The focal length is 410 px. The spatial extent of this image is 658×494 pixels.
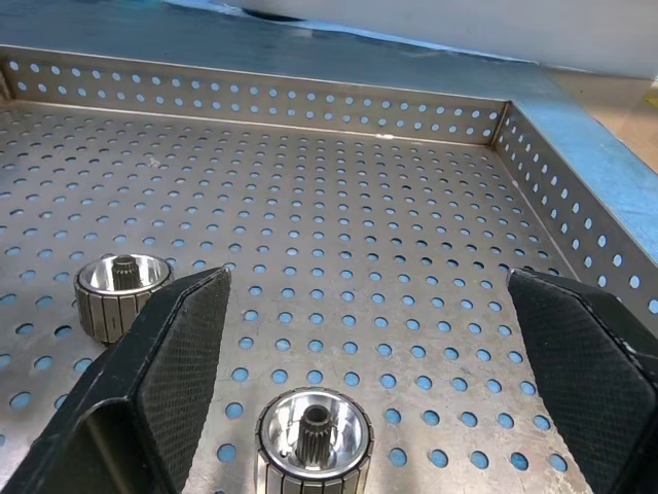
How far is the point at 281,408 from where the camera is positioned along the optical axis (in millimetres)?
130

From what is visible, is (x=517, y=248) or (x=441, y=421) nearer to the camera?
(x=441, y=421)

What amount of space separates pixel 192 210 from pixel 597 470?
22.0 centimetres

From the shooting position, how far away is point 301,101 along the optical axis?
327 millimetres

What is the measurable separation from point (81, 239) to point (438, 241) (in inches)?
7.75

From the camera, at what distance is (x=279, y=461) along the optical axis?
114mm

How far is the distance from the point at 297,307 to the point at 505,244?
0.139m

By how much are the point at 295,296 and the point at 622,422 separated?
147 millimetres

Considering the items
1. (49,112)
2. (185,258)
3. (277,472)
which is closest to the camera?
(277,472)

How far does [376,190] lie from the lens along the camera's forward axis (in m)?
0.277

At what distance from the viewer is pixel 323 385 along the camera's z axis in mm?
162

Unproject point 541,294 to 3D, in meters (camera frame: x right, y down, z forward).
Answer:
(0.048, 0.010, 0.088)

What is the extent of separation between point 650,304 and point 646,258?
0.88 inches

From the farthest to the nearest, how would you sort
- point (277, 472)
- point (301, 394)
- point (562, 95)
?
point (562, 95) → point (301, 394) → point (277, 472)

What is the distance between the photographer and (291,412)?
0.423 ft

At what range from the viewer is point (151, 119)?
1.047ft

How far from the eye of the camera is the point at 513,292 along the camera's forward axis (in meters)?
0.099

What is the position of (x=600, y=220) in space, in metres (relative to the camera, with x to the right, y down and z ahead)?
(0.158, -0.016, 0.227)

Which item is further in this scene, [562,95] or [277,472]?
[562,95]

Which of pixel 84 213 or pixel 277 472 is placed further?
pixel 84 213

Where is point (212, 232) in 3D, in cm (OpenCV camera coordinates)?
(-6.1, -0.9, 22.6)

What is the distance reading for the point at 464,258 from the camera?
23.3cm

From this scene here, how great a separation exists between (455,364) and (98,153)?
258 millimetres
